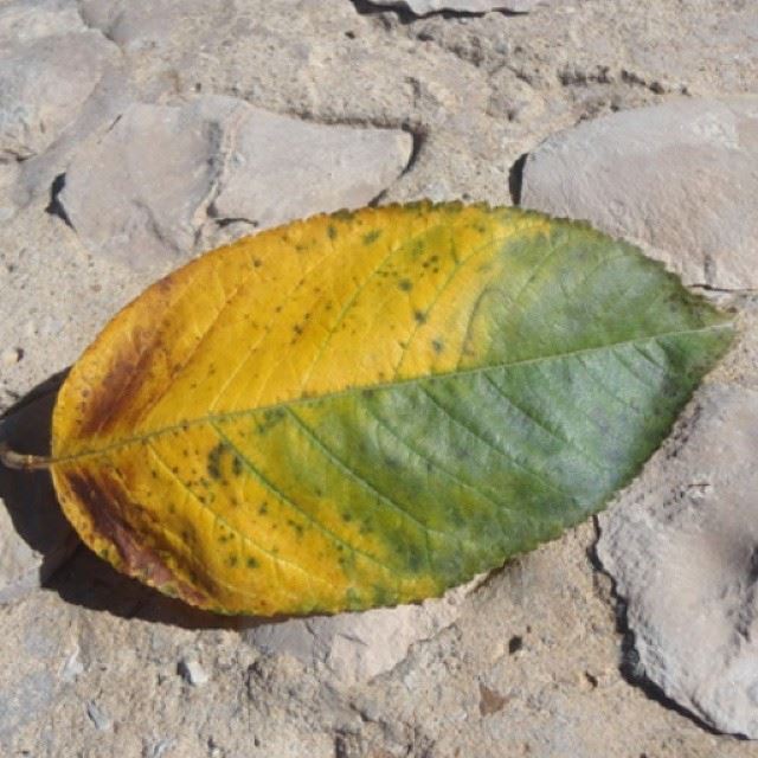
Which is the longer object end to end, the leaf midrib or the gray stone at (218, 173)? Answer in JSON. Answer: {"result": "leaf midrib"}
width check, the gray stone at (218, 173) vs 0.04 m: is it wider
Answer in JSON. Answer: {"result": false}
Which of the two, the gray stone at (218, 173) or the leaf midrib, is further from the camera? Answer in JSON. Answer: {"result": "gray stone"}
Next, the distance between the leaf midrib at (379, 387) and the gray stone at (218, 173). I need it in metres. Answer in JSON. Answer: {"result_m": 0.073}
